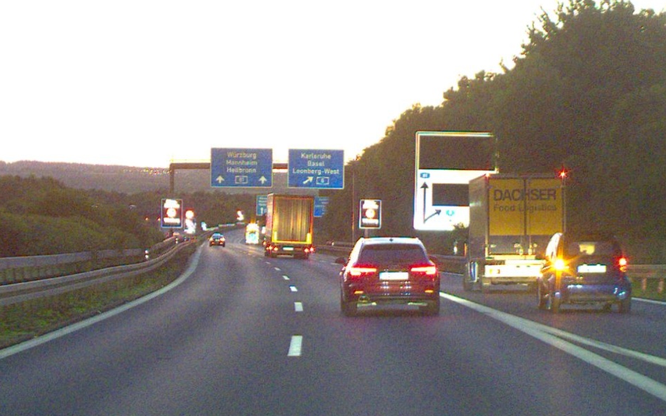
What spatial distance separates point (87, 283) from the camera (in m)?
47.1

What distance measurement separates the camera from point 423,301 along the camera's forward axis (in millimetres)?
42935

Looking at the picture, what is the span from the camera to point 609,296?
145 ft

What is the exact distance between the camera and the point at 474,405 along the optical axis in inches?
835

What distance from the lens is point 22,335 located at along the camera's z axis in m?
34.0

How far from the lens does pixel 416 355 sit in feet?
99.0

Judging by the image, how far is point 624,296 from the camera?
44211mm

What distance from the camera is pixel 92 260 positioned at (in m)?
51.6

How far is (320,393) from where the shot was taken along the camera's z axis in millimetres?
22925
